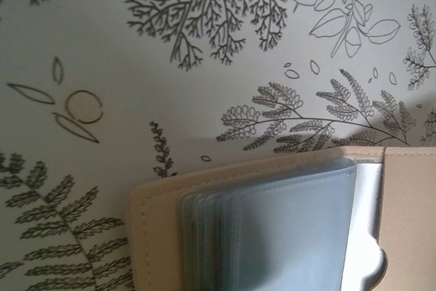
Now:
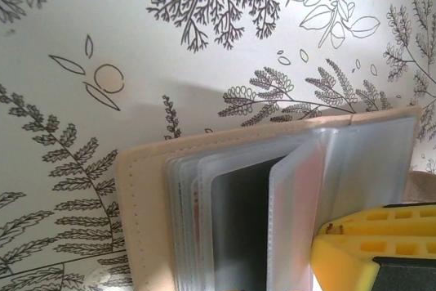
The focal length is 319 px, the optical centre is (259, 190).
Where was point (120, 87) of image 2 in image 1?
[98, 116]
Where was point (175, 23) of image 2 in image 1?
[163, 37]
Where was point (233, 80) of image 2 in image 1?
[232, 99]
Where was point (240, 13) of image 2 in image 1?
[240, 22]
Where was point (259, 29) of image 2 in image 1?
[262, 40]
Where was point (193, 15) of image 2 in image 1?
[185, 28]
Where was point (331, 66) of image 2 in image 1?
[346, 77]
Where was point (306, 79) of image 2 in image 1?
[317, 93]
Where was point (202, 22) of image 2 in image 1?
[195, 35]
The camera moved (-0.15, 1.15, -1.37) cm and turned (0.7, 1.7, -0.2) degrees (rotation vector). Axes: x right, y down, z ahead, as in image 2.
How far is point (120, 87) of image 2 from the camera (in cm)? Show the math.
Match in image 1: (98, 116)
Lens distortion: small
Corrected for the turn = (98, 116) rotated by (-0.7, -1.7, 0.2) degrees = (87, 118)
Parallax in x = 87 − 120 = -33 px
Pixels from centre = 87 − 259 = -172 px
Depth = (focal length × move right − pixels from centre × move ahead) / parallax = (319 × (-0.15) − (-172) × (-1.37)) / (-33) = (-47.85 − 235.64) / (-33) = -283.49 / (-33) = 8.6 cm
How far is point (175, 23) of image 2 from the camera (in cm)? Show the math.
Match in image 1: (163, 37)
Lens distortion: small
Corrected for the turn = (163, 37) rotated by (-0.7, -1.7, 0.2) degrees = (154, 40)
Parallax in x = 154 − 175 = -21 px
Pixels from centre = 154 − 259 = -105 px
Depth = (focal length × move right − pixels from centre × move ahead) / parallax = (319 × (-0.15) − (-105) × (-1.37)) / (-21) = (-47.85 − 143.85) / (-21) = -191.7 / (-21) = 9.1 cm
